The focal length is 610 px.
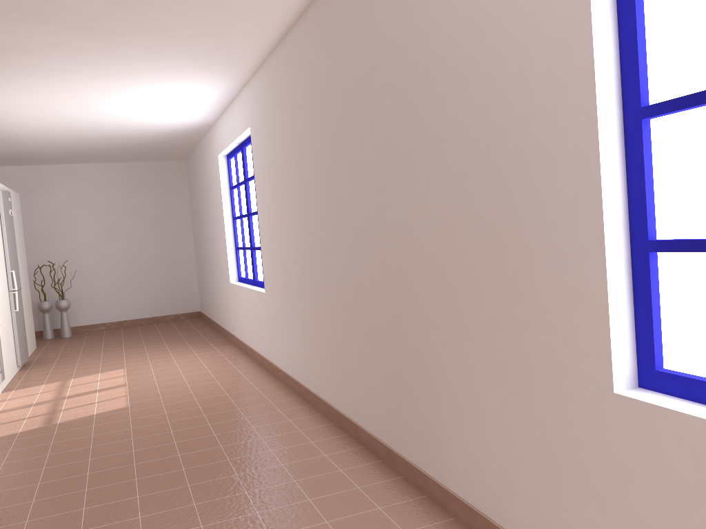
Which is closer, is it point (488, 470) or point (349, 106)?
point (488, 470)

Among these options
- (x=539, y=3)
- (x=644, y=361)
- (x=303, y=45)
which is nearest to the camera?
(x=644, y=361)

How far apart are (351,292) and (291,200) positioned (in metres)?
1.17

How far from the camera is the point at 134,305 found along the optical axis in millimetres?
9374

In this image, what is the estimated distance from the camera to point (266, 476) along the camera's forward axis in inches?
120

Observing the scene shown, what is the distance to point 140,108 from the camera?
5774 mm

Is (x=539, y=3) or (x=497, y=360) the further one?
(x=497, y=360)

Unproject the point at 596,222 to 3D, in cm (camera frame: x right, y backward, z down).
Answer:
(64, -161, -11)

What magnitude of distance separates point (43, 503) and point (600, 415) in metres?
2.63

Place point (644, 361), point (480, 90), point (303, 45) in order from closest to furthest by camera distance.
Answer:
point (644, 361) → point (480, 90) → point (303, 45)

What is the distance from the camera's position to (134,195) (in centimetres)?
934

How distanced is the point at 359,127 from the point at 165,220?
7.13 metres

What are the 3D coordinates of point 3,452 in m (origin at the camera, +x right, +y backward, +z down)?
(-2.16, -3.78, 1.16)

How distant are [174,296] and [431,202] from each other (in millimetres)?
7856

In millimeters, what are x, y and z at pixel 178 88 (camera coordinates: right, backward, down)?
(-1471, -5147, -1483)

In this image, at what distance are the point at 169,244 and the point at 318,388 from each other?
6162mm

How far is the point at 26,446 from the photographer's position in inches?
152

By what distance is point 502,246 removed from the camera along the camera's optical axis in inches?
78.8

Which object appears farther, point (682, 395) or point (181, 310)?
point (181, 310)

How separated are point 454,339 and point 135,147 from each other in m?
6.78

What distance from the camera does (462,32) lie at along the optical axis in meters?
2.10

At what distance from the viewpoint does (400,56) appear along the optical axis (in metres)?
2.53

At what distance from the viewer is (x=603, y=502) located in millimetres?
1681
